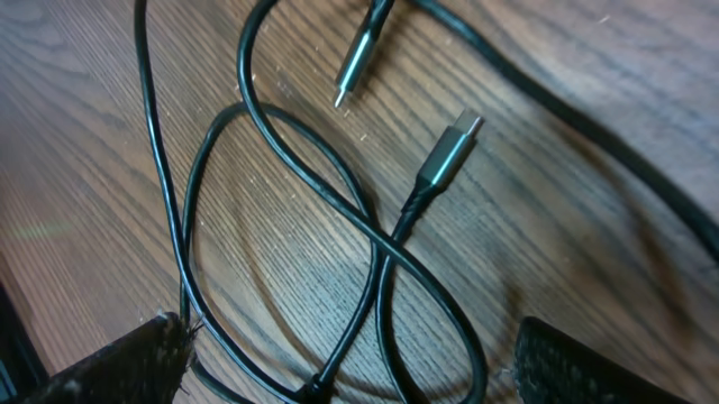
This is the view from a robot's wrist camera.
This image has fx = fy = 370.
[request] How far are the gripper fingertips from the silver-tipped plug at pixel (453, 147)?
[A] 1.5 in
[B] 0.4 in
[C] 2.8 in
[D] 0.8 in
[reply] C
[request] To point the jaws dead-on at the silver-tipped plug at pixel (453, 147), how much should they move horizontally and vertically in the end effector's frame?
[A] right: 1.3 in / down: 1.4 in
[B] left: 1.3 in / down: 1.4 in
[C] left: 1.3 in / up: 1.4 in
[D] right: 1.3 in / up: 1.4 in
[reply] D
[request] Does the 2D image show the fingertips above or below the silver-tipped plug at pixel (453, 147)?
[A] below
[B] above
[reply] A
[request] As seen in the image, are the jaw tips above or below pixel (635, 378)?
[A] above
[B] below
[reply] A
